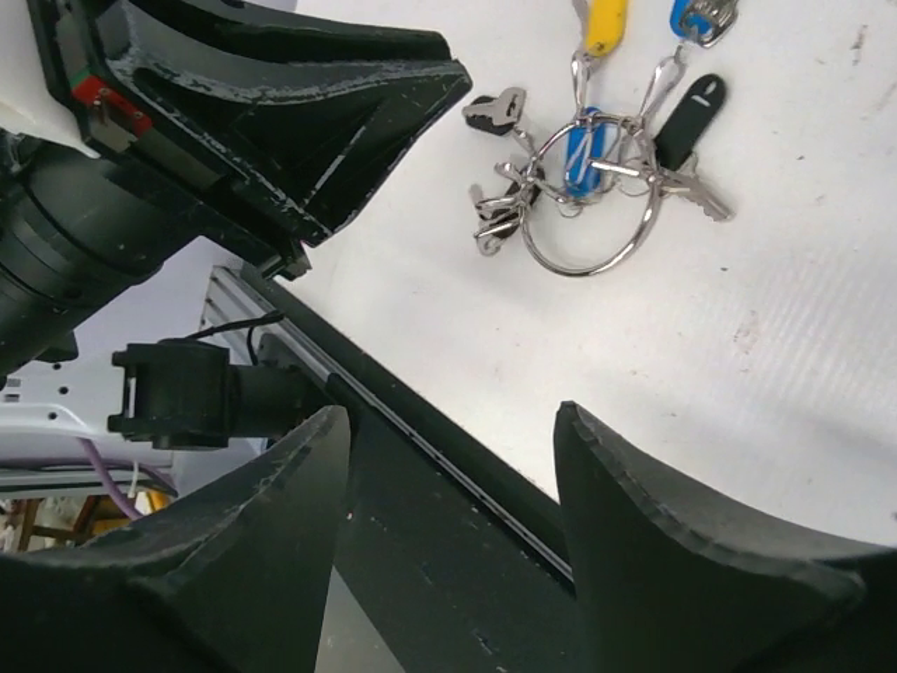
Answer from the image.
Right now, the blue tag near (587, 139) is 22.1 cm from the gripper tips.
To be in line with the yellow-headed key, the fingertips should slide 8.4 cm right.
Along where the gripper points, the separation between its tips and the yellow-headed key is 24.6 cm.
